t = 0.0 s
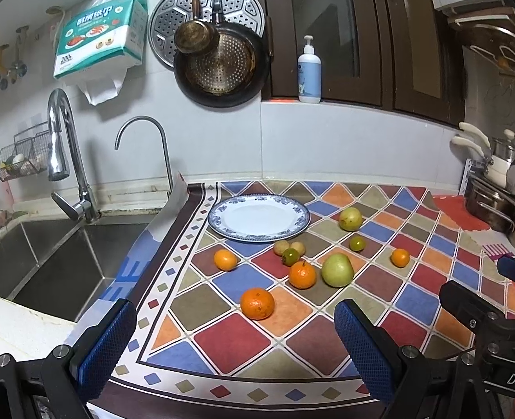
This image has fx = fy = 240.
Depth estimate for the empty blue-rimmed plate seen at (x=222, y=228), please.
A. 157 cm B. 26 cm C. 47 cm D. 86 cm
C
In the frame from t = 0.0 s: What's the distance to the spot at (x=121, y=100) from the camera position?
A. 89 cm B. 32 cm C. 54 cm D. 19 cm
C
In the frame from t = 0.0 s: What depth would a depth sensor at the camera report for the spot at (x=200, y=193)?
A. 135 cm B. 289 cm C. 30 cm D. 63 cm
D
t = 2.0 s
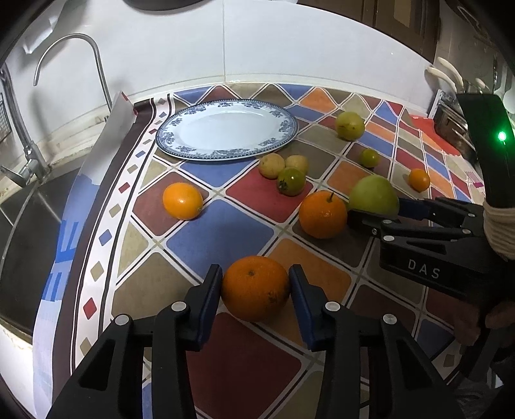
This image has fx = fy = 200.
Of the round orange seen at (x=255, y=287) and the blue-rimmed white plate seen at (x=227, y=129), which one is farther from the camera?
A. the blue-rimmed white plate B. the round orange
A
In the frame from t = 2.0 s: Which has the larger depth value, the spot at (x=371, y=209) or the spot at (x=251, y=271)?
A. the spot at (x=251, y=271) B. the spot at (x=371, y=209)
B
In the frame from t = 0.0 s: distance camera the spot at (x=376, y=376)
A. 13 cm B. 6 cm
B
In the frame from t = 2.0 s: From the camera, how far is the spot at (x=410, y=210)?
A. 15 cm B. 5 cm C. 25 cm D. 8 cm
A
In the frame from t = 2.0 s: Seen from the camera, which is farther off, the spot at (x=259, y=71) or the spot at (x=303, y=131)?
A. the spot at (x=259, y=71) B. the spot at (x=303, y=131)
A
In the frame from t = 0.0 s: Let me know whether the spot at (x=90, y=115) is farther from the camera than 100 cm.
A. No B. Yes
A
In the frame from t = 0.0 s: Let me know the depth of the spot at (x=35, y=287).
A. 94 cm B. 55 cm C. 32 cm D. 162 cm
C
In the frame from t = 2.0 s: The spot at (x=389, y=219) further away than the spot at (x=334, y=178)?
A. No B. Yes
A
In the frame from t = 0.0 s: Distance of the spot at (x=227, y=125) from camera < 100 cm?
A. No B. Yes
B
